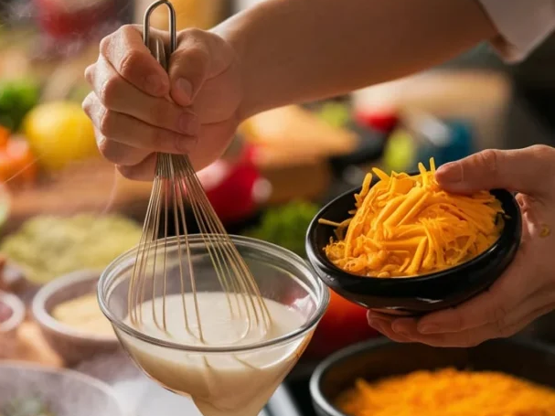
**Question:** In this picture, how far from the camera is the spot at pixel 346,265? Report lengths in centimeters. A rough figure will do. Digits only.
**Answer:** 105

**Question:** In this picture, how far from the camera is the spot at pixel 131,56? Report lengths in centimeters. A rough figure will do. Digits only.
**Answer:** 108

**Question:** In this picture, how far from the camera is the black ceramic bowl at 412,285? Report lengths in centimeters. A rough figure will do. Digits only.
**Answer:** 102

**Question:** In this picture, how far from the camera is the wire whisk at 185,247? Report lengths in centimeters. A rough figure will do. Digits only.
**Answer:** 114

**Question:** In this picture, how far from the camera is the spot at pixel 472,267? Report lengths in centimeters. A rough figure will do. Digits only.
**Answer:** 103

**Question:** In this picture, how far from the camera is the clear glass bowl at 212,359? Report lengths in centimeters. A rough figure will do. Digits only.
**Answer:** 103

